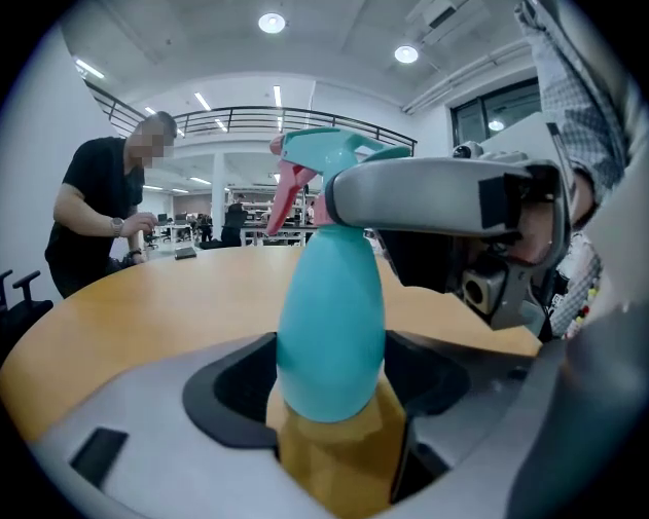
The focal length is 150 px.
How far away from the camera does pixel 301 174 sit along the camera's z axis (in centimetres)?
10.1

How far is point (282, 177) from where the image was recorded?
0.11 m

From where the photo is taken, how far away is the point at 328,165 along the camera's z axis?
78 millimetres

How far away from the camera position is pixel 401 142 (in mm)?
3147

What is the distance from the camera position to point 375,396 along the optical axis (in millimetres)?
99

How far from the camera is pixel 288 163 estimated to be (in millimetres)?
101
